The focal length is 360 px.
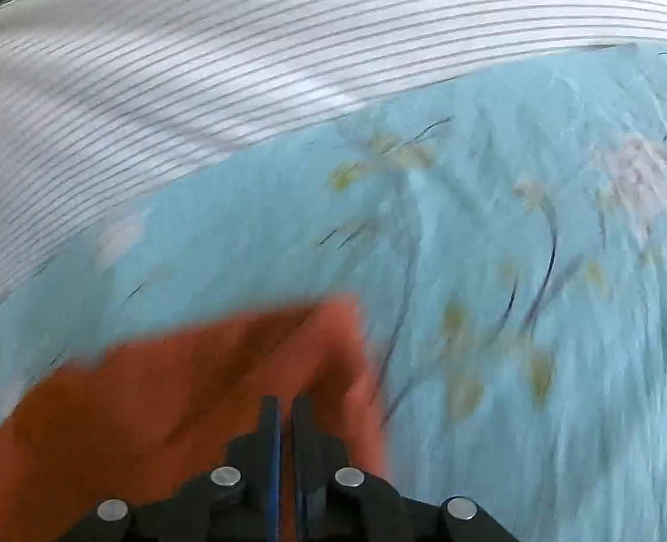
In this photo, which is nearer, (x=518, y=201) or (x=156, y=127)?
(x=518, y=201)

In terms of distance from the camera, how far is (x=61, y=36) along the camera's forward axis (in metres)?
0.198

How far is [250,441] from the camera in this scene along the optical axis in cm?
8.4

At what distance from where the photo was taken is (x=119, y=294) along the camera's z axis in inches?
10.51

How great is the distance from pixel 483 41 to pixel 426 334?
255 mm

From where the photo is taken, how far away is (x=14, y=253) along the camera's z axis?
34.4 centimetres

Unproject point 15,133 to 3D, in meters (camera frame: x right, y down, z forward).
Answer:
(-0.303, -0.151, 0.238)

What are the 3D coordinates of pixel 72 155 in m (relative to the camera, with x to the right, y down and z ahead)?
(-0.247, -0.122, 0.276)

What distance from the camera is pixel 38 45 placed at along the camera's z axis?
0.193m

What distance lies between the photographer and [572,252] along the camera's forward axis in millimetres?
131

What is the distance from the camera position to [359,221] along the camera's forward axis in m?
0.194

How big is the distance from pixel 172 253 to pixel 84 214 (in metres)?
0.163

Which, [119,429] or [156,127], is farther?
[156,127]

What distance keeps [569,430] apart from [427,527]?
7.5 cm

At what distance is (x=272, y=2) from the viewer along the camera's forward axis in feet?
0.730

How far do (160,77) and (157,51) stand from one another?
2.4 cm

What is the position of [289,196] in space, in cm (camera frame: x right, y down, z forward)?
(-2.8, -4.9, 23.6)

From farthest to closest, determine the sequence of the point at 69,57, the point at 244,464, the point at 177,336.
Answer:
1. the point at 69,57
2. the point at 177,336
3. the point at 244,464

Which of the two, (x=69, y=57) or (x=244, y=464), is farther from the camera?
(x=69, y=57)

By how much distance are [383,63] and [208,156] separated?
0.172 m

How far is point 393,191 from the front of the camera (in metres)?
0.196

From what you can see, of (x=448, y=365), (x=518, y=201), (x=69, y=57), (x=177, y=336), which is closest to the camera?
(x=448, y=365)

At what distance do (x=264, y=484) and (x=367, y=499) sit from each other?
0.91 inches
